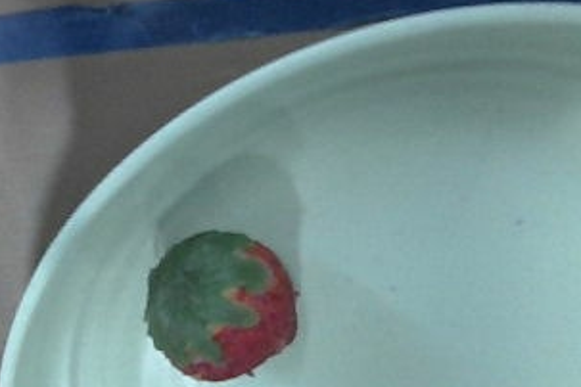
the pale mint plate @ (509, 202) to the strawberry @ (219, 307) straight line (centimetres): 6.7
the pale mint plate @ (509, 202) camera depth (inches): 7.5
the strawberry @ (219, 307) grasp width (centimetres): 3.0
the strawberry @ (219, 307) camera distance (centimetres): 17.6
